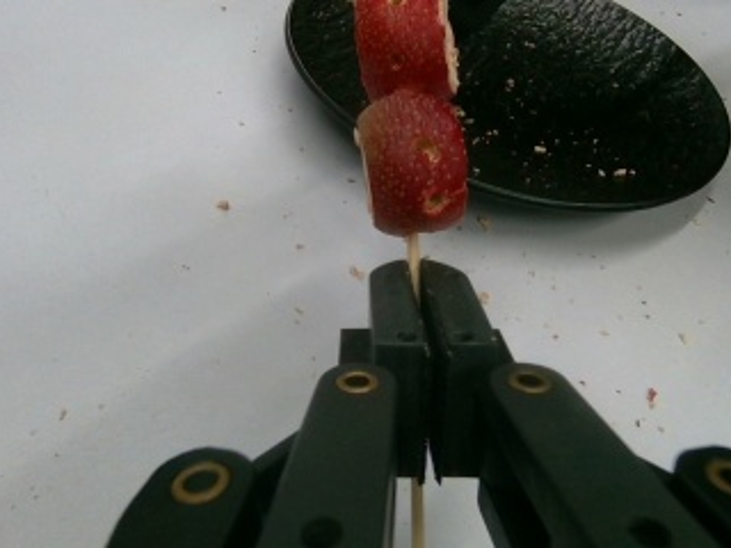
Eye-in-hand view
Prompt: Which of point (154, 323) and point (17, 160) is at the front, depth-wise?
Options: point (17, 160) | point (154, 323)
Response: point (154, 323)

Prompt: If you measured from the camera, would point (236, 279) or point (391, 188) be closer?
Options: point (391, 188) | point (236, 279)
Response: point (391, 188)

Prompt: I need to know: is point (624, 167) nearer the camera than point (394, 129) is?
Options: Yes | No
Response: No

